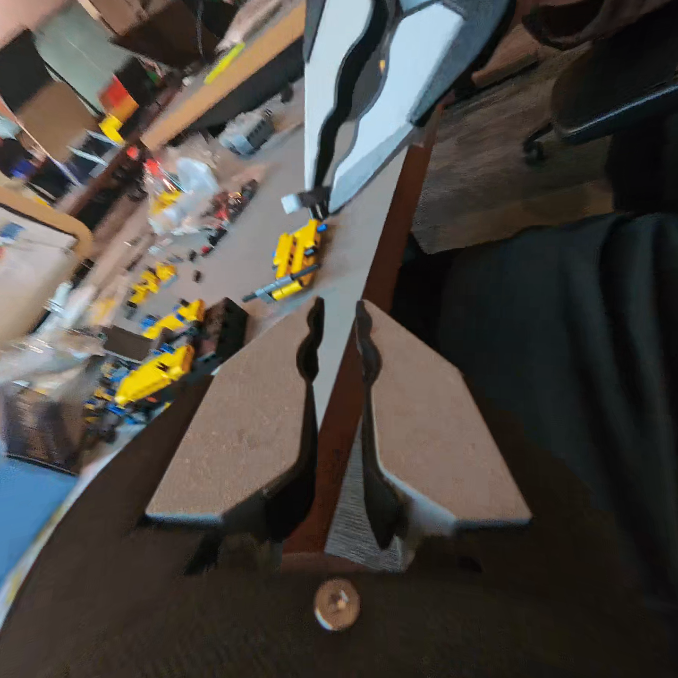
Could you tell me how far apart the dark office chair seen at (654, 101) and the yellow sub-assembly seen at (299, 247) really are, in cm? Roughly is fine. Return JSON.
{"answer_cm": 23}
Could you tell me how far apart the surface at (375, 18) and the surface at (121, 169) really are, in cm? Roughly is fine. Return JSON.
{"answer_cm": 226}
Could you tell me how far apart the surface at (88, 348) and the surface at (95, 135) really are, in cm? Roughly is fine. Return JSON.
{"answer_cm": 202}
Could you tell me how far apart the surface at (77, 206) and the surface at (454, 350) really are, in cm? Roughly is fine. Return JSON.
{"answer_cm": 201}
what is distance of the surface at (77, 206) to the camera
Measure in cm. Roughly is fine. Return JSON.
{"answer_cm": 173}
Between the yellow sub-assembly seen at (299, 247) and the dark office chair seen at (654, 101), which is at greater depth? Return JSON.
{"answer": "yellow sub-assembly"}
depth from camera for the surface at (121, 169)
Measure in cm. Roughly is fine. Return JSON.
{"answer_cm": 198}
